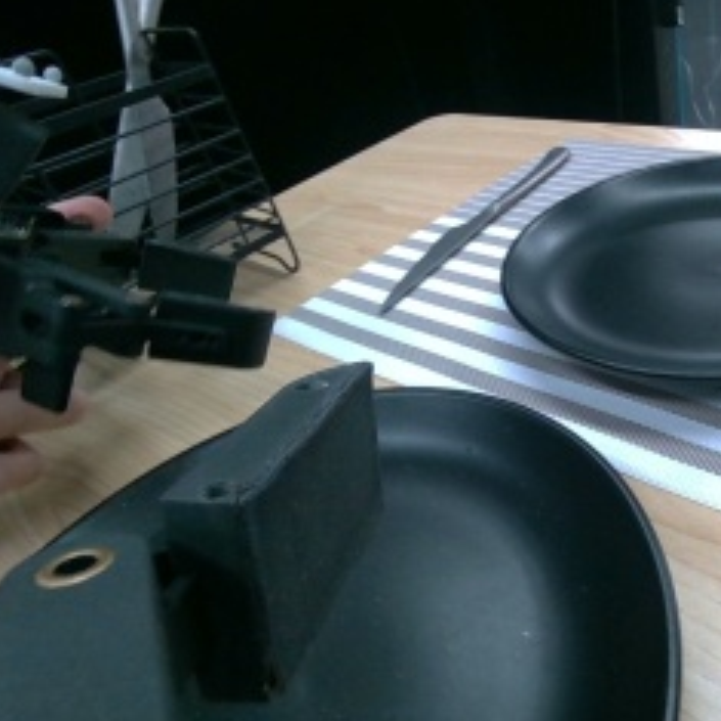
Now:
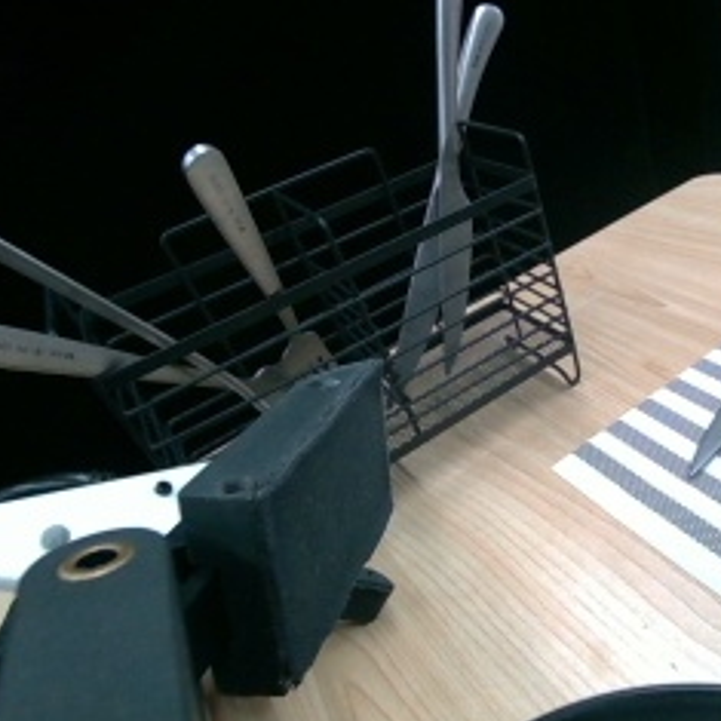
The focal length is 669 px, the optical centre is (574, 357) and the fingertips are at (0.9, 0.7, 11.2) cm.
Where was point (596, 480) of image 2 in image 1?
[303, 329]
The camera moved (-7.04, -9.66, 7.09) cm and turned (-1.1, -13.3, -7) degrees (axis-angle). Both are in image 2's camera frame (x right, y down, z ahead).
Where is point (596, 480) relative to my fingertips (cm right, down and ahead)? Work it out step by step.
Same point in image 1: (303, 329)
Lens distortion: small
With the camera's turn undone = (303, 329) rotated by (1.1, 13.3, 7) degrees = (476, 296)
Disparity in y = 296 − 480 = -184 px
Pixels from centre = 296 − 357 = -61 px
Depth = (focal length × move down − pixels from centre × move ahead) ÷ disparity = (669 × (-9.66) − (-61) × 7.09) ÷ (-184) = (-6462.54 − (-432.49)) ÷ (-184) = -6030.05 ÷ (-184) = 32.8 cm
Right of the camera = (x − centre x) × depth ÷ focal length = (596 − 574) × 32.8 ÷ 669 = 1.1 cm
Down from the camera = (y − centre y) × depth ÷ focal length = (480 − 357) × 32.8 ÷ 669 = 6.0 cm
Offset = (right, down, depth) − fingertips = (1.1, 6.0, 32.8) − (0.9, 0.7, 11.2) = (0.2, 5.3, 21.6) cm
Between the fingers? no
